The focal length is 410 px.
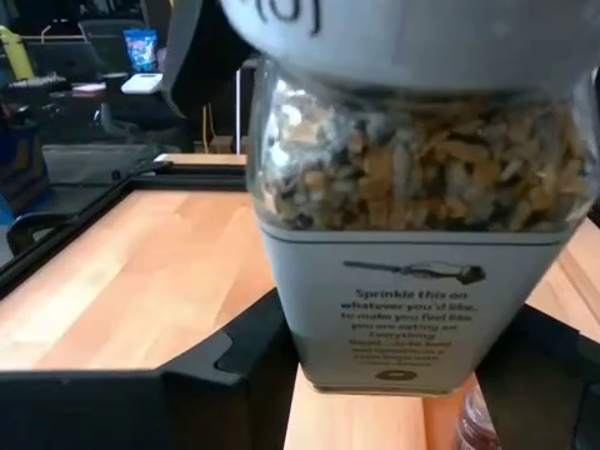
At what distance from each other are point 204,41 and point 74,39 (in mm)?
2569

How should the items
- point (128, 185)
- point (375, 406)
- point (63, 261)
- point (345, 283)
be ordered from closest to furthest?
point (345, 283), point (375, 406), point (63, 261), point (128, 185)

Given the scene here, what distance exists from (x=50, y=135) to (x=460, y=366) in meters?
3.877

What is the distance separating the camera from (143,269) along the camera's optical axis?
496 millimetres

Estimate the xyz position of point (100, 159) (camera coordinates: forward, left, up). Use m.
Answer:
(3.313, 1.553, 0.515)

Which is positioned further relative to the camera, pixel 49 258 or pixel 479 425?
pixel 49 258

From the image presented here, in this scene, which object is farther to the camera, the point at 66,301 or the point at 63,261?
the point at 63,261

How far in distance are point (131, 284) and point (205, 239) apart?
0.112 meters

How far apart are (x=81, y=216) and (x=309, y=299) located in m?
0.608

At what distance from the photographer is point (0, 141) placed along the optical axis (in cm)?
243.7

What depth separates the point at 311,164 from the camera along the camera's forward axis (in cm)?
5.1

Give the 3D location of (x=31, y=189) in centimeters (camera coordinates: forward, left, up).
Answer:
(268.9, 168.0, 22.4)

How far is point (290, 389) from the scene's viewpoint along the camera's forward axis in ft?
0.285

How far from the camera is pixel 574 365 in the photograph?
57mm

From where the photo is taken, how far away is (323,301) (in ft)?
0.222

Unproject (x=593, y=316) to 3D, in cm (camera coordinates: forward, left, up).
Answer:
(37.7, -29.3, -9.2)

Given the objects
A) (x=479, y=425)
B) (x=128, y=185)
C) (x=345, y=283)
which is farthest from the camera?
(x=128, y=185)

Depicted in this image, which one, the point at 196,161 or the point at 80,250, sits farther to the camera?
the point at 196,161

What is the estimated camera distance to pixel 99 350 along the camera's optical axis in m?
0.383

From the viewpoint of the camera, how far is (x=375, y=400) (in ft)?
1.032

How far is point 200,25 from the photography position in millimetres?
110

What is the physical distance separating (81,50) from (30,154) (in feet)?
3.155

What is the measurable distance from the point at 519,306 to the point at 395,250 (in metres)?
0.027
